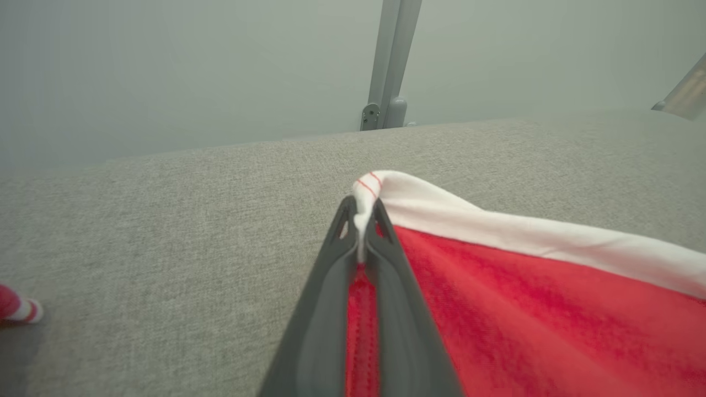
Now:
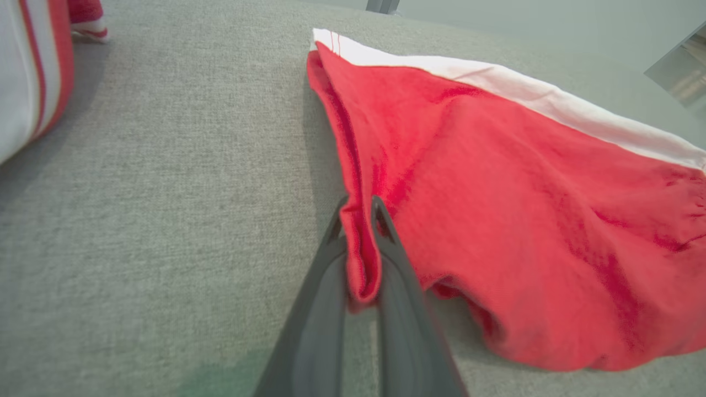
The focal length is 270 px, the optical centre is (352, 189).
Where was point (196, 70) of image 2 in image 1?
[161, 348]
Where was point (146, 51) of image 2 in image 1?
[91, 327]
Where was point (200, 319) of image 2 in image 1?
out of view
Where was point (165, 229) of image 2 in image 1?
out of view
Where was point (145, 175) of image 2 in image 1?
out of view
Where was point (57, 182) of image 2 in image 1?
out of view
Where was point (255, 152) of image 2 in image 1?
out of view
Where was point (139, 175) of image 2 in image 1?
out of view
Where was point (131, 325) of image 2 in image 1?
out of view
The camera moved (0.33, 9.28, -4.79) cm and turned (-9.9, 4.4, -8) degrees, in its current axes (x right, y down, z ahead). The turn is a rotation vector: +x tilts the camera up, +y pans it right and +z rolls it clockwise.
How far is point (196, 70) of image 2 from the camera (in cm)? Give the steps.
In image 1: (161, 348)
Lens distortion: too large to triangulate
Depth by eye ≈ 14.0 cm
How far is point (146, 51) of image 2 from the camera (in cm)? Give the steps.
In image 1: (91, 327)
Lens distortion: too large to triangulate
Depth by eye ≈ 13.7 cm
